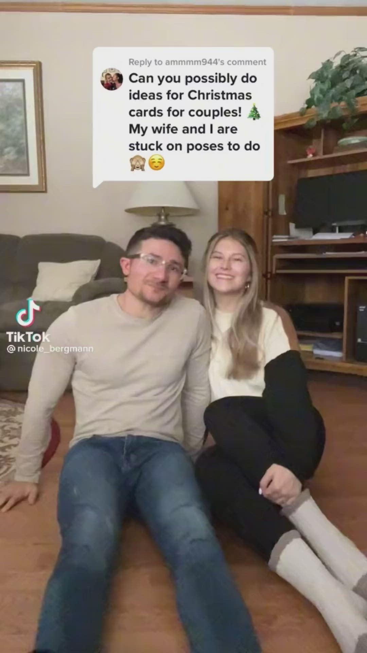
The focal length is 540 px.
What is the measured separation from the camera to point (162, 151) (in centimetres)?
110

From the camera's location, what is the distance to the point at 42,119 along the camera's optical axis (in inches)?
113

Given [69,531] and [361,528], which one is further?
[361,528]

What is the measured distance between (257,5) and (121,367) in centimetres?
238

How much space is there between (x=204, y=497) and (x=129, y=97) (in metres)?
0.82

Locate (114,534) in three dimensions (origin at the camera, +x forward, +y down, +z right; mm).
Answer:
(893, 341, -114)

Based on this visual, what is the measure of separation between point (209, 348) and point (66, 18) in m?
2.29

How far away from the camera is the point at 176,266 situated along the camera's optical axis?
3.61 feet

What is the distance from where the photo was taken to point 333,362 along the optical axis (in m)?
2.46

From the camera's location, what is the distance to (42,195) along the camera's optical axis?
117 inches

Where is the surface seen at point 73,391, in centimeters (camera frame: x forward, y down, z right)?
(113, 14, -23)

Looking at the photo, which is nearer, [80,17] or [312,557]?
[312,557]

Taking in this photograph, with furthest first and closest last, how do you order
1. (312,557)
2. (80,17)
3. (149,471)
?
1. (80,17)
2. (149,471)
3. (312,557)

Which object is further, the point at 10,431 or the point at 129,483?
the point at 10,431

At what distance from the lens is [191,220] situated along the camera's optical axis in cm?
299

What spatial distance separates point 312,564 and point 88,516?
0.37 m

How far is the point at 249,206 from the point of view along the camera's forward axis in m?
2.63

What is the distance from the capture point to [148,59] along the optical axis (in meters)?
1.11

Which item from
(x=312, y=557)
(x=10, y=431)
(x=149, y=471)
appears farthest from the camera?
(x=10, y=431)

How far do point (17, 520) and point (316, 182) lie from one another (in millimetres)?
1992

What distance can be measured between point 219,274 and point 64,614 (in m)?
0.72

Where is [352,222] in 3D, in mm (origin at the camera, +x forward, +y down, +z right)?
(2424, -463, 753)

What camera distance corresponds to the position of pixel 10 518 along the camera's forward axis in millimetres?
1217
